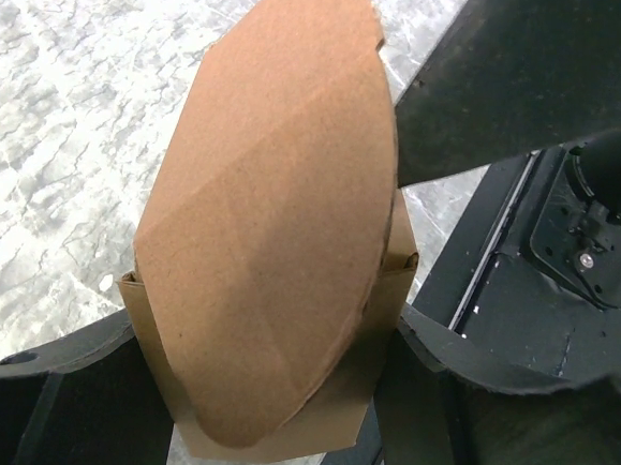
What's the z-distance of the spot at pixel [512, 344] from the camera? (Unit: cm)
25.0

How far is the spot at pixel [202, 463] from me, looking through this camera? (Unit: cm)
18.0

quick q: the spot at pixel [203, 258] under 3.6 centimeters from the cam?
No

